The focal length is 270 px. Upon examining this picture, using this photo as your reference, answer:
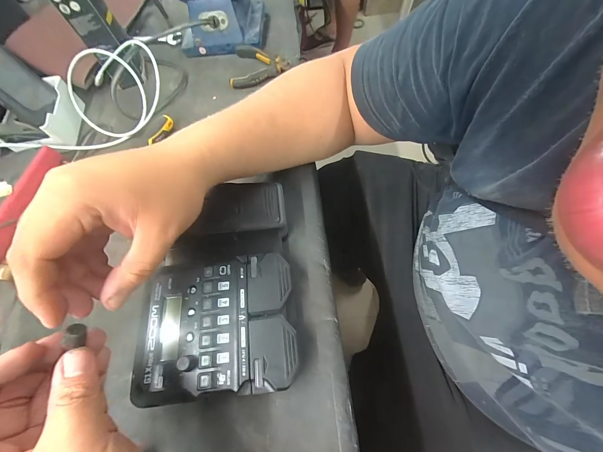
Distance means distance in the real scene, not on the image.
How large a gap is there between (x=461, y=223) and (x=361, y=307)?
800 millimetres

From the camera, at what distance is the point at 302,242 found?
0.312m

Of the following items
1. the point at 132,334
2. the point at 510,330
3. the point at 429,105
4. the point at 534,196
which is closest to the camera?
the point at 534,196

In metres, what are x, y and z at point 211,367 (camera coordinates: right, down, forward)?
(-0.079, 0.125, 0.234)

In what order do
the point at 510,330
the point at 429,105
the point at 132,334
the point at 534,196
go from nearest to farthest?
the point at 534,196 → the point at 510,330 → the point at 429,105 → the point at 132,334

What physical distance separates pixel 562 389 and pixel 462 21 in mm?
275

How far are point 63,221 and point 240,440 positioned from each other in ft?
0.751

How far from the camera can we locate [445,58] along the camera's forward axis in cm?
22.0

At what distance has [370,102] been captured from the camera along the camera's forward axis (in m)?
0.295

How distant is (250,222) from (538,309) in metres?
0.260

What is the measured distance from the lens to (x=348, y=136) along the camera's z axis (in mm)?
343

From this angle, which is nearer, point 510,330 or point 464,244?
point 510,330

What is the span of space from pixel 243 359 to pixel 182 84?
0.451m

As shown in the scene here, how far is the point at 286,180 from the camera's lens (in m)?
0.345

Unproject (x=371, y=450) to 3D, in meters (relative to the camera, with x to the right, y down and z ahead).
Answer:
(0.099, 0.320, 0.377)

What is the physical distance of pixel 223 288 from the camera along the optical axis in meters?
0.265

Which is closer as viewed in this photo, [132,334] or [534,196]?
[534,196]

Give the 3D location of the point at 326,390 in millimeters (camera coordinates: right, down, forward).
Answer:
(24, 156, 251)

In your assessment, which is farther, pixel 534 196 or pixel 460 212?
pixel 460 212

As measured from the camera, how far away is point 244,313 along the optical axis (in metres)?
0.252

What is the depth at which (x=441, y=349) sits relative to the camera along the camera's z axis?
1.200 feet

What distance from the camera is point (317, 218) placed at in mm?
328

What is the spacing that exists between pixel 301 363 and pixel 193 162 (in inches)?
8.32
